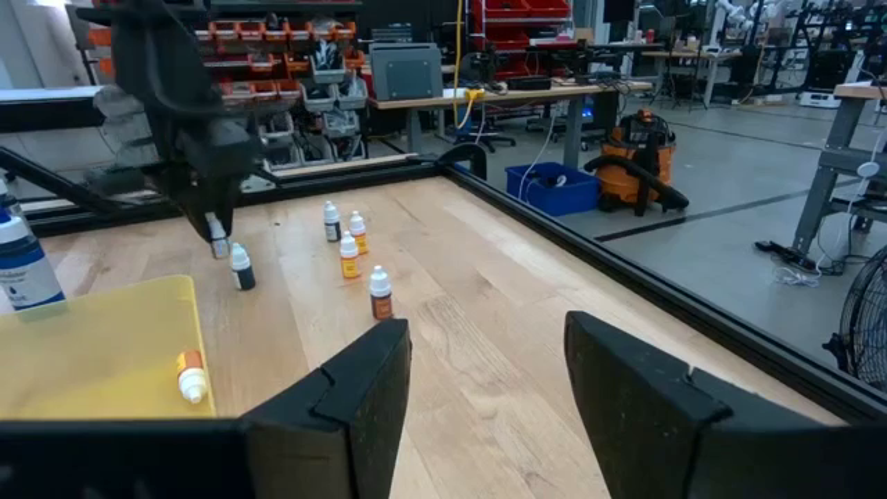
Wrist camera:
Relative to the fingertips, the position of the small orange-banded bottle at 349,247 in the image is higher.
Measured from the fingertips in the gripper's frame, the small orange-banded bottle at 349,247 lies 10.9 cm to the left, 10.3 cm down and 33.8 cm forward.
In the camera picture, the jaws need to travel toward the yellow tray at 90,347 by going down.
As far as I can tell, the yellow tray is 32.8 cm from the camera.
